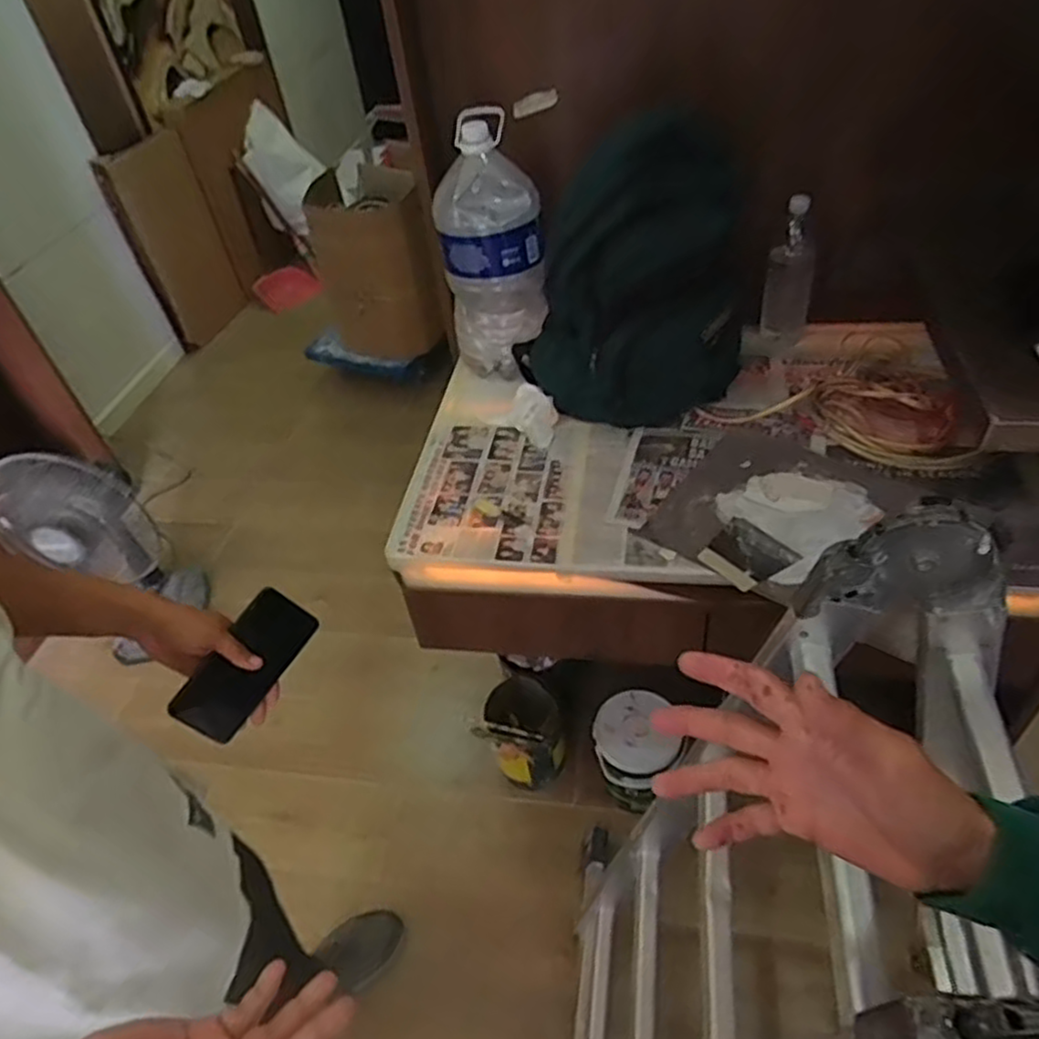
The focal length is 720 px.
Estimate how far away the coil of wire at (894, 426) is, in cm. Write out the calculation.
Edges: (810, 407), (981, 457)
Real size ≈ 27.1 cm
Apparent size = sqrt((981 - 810)^2 + (457 - 407)^2) = 178 px
Depth = focal length * real size / apparent size = 720 * 27.1 / 178 = 109.6 cm
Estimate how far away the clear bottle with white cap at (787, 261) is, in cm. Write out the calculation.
Edges: (801, 194), (780, 344)
Real size ≈ 26.1 cm
Apparent size = sqrt((801 - 780)^2 + (344 - 194)^2) = 151 px
Depth = focal length * real size / apparent size = 720 * 26.1 / 151 = 124.5 cm
